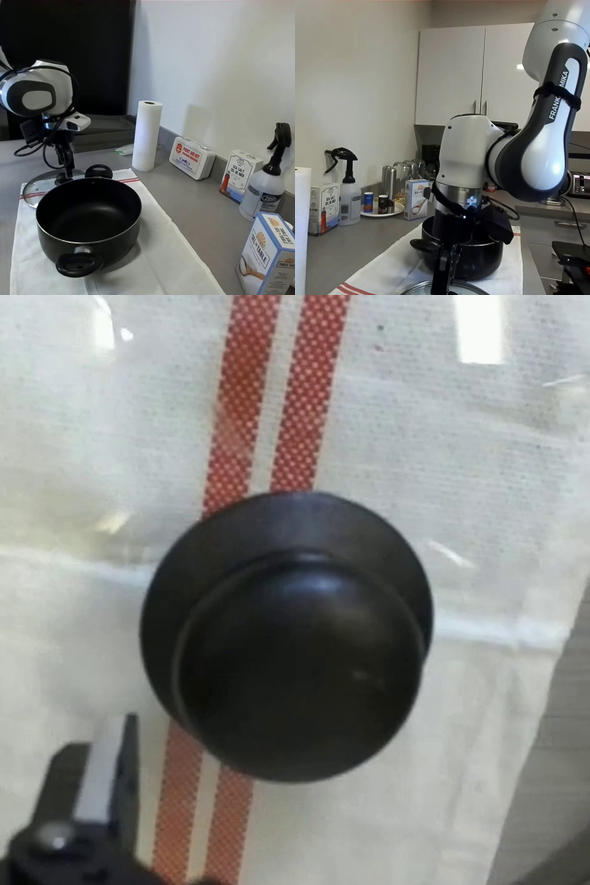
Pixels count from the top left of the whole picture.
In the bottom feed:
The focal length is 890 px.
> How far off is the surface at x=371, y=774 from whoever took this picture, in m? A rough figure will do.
0.23
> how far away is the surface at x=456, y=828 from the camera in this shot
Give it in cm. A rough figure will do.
24
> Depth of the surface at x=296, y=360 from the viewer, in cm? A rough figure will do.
19
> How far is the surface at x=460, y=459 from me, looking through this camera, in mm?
206
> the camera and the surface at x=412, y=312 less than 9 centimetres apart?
no
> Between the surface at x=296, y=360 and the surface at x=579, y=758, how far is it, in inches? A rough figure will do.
5
